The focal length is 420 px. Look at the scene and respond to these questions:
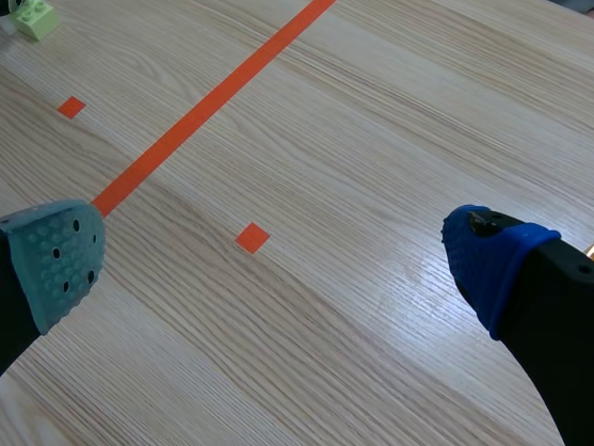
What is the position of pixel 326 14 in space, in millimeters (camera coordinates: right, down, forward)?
(32, -223, 437)

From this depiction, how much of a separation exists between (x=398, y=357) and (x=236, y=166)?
201 mm

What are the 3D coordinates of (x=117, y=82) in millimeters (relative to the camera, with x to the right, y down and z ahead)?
(-175, -137, 408)

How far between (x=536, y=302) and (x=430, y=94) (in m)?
0.34

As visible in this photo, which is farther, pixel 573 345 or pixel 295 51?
pixel 295 51

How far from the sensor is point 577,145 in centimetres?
35.6

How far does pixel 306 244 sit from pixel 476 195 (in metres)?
0.15

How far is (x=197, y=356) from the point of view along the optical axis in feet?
0.98

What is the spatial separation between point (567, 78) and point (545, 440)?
0.32 m

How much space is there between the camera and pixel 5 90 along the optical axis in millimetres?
411

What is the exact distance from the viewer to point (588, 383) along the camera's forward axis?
7.0 cm

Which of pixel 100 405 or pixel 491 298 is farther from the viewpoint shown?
pixel 100 405

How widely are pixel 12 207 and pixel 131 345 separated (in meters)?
0.17

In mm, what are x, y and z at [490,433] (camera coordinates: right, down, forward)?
(126, 138, 269)

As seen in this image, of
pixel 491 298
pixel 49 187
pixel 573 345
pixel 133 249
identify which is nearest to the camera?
pixel 573 345

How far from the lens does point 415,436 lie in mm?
271

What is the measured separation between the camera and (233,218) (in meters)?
0.34

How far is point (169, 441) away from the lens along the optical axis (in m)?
0.28

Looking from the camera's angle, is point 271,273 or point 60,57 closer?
point 271,273

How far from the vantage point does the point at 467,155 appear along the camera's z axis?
14.06 inches

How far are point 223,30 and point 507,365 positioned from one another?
0.40 m

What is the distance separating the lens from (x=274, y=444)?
0.27 m

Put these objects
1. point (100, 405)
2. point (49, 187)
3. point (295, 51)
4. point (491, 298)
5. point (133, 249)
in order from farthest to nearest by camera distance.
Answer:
point (295, 51) > point (49, 187) > point (133, 249) > point (100, 405) > point (491, 298)
